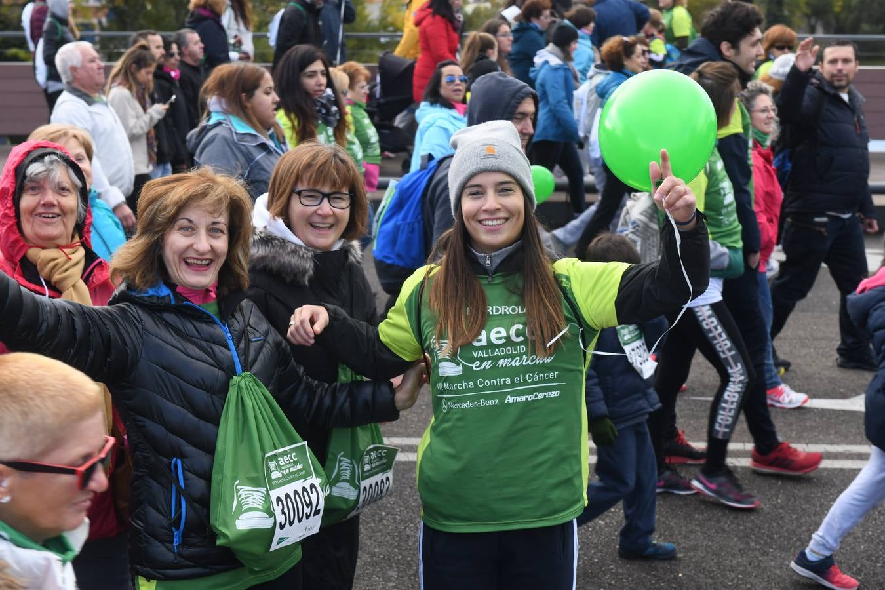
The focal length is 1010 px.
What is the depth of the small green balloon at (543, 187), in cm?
559.4
